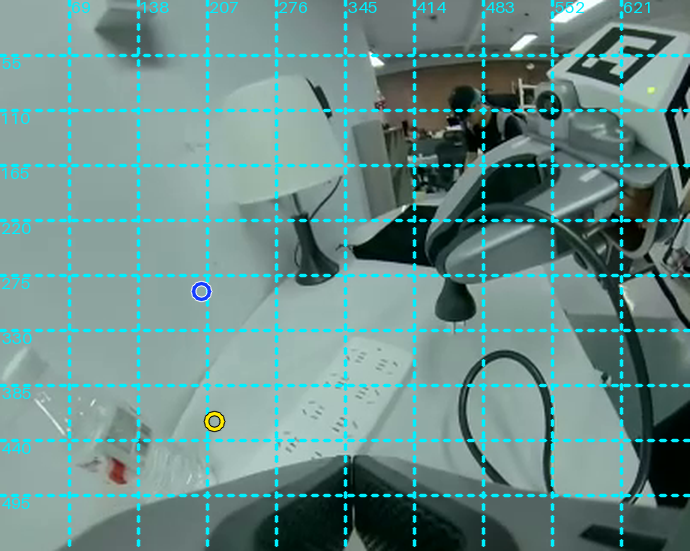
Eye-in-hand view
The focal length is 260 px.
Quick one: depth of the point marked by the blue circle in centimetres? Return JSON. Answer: {"result_cm": 38.7}
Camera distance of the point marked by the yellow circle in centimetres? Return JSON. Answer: {"result_cm": 28.4}
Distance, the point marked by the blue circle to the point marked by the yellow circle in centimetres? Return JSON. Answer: {"result_cm": 20.4}
